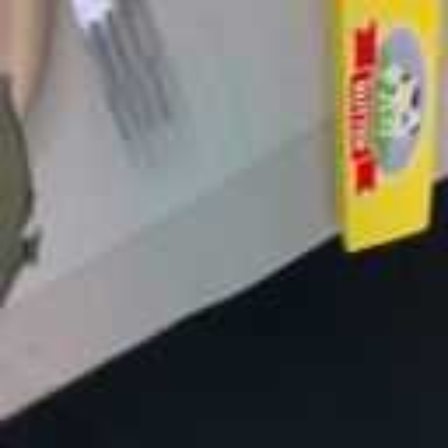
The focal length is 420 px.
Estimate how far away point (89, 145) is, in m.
0.172
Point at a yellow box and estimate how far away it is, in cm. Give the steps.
Position in the image: (386, 50)
Edges: (337, 126), (432, 126)
Span in pixels = 432 - 337 = 95 px
Actual span ≈ 3.5 cm
Depth = focal length * actual span / span in pixels = 420 * 3.5 / 95 = 15.5 cm
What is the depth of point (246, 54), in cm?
15.6
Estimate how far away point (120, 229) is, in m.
0.186
